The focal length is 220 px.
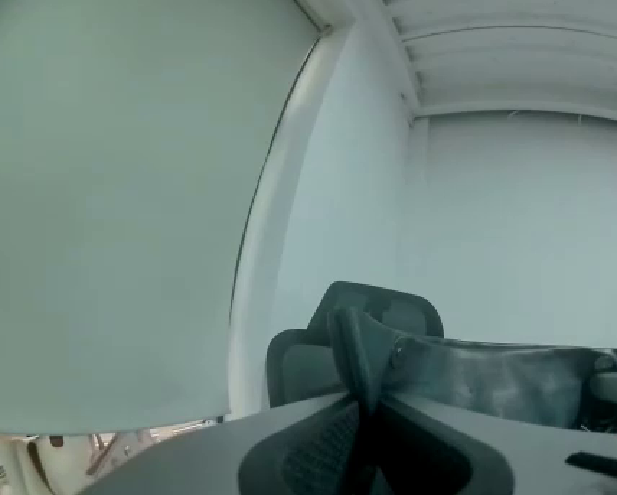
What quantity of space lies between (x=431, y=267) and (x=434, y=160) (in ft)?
3.06

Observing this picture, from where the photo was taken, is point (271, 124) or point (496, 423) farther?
point (271, 124)

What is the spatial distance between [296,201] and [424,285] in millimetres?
1190

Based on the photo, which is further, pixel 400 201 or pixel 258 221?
pixel 400 201

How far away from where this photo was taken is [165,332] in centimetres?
65.3

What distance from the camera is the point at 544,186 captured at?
3.304ft

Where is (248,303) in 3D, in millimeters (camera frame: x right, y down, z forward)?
(-228, 203, 810)

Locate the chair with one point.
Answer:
(372, 312)

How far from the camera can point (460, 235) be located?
1354 mm

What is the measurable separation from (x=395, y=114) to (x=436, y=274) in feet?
4.14

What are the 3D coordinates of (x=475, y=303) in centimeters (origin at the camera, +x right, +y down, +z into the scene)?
(113.3, 36.0, 117.4)

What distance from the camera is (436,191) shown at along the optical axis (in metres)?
1.56

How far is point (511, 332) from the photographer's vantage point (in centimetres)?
96.0

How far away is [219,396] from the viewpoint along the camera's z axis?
2.452 ft

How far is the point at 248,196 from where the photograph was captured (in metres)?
0.90

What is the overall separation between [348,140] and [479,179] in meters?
1.15

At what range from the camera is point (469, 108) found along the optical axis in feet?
4.53

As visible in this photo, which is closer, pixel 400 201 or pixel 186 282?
pixel 186 282
